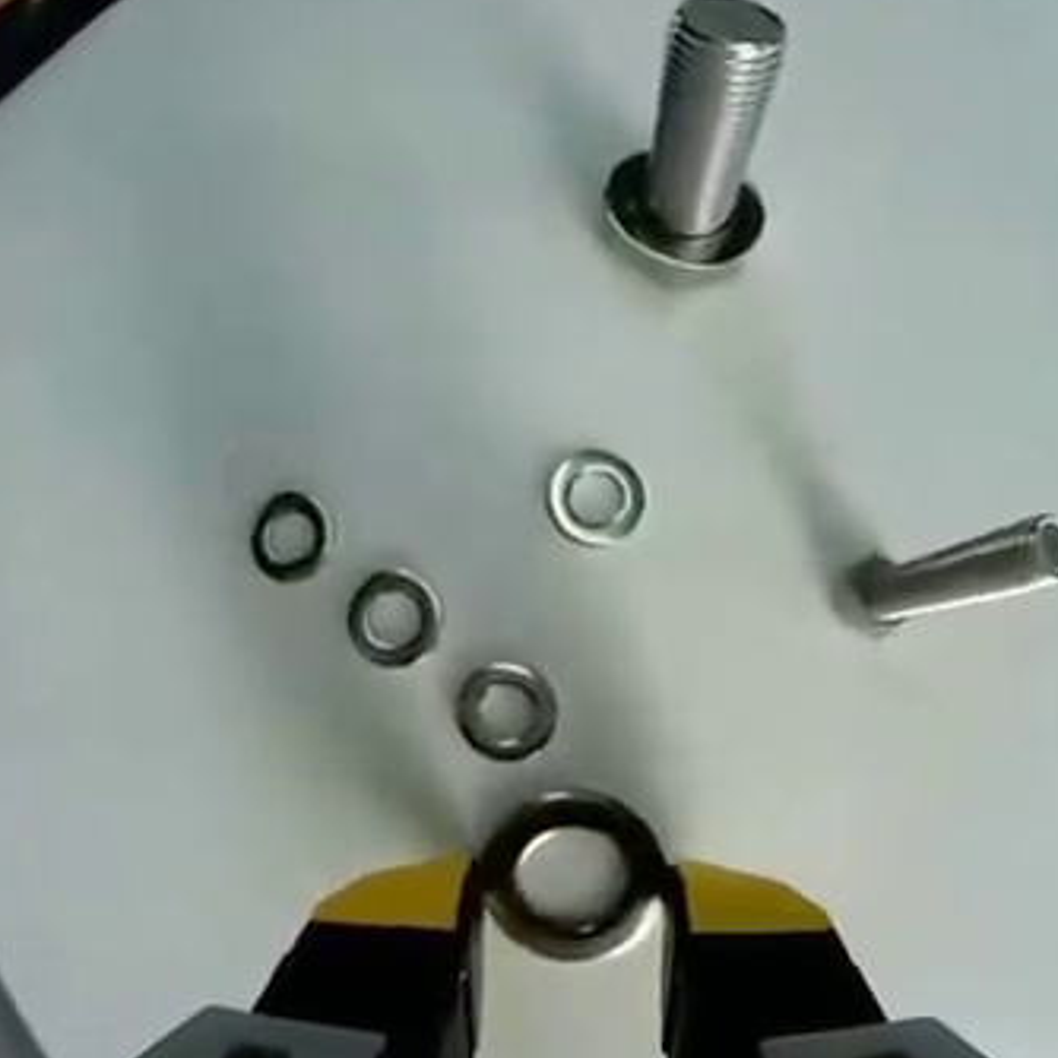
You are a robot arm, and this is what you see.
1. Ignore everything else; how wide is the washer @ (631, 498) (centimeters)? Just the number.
2.0
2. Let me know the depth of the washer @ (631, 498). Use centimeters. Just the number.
13.7
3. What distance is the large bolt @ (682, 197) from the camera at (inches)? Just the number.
4.6
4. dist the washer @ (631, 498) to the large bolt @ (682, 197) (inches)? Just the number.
2.5
